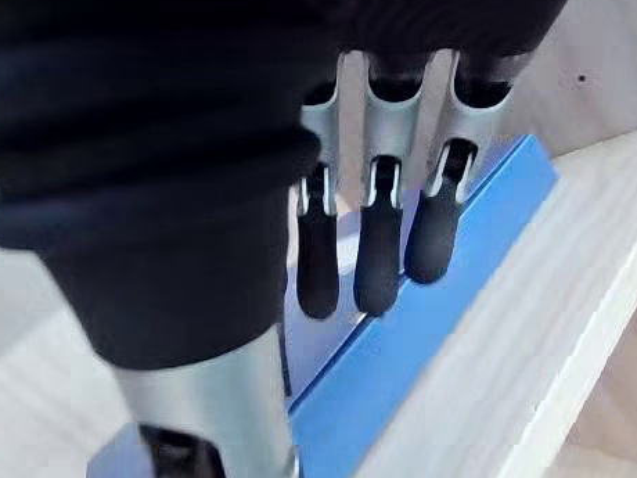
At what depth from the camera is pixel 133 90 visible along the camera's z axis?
48 mm

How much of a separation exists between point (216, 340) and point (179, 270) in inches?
0.49

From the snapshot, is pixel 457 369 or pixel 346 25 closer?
pixel 346 25

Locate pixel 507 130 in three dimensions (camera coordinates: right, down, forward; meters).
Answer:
(0.143, -0.081, 0.318)

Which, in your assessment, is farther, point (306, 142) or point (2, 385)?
point (2, 385)

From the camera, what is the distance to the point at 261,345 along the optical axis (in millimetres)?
69

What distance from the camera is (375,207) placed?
139 millimetres

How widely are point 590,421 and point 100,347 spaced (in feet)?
1.767

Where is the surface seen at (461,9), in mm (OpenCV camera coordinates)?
(25, -39, 74)

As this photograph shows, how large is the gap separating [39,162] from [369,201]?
0.335ft

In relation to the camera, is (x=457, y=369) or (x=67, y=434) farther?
(x=67, y=434)

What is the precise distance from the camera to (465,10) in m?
0.074

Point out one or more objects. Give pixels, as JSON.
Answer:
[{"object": "folder", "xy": [378, 384]}]

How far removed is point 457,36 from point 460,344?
16.6 centimetres

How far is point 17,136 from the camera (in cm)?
4.8

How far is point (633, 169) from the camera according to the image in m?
0.240

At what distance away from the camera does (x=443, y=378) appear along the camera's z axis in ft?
0.656

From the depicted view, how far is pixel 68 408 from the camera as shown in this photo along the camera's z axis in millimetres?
356
